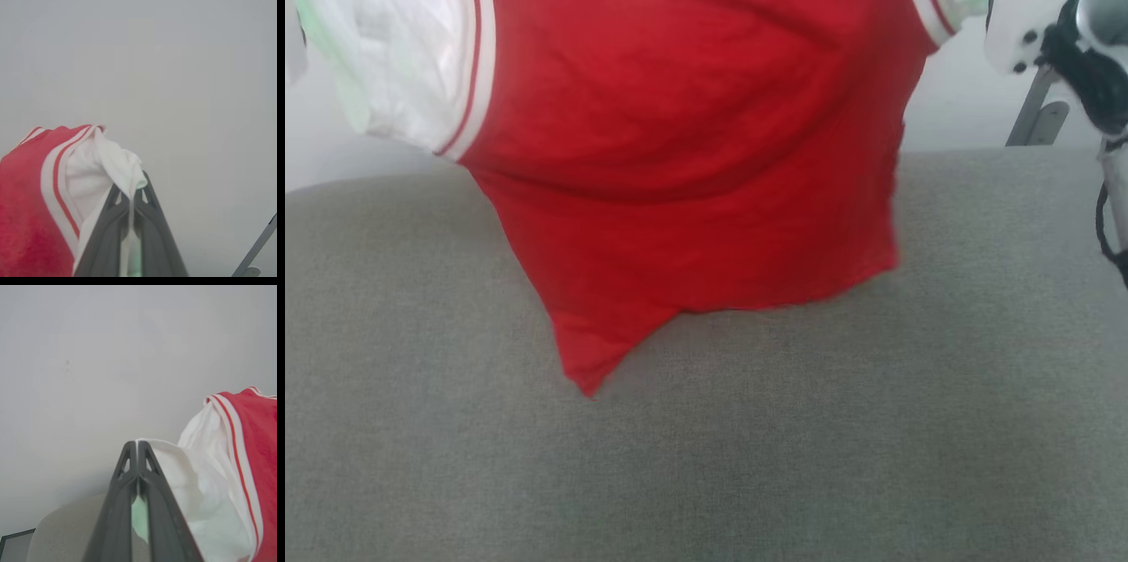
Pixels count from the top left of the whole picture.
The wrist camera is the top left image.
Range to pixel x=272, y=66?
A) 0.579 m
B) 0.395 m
B
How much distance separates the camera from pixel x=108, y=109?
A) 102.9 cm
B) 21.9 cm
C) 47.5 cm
C
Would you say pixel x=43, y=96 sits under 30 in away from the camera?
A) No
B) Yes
B
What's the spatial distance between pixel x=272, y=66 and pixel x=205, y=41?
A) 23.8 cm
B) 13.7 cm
B
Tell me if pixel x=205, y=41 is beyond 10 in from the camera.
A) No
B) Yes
B
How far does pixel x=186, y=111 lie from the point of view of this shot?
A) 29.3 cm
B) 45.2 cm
B
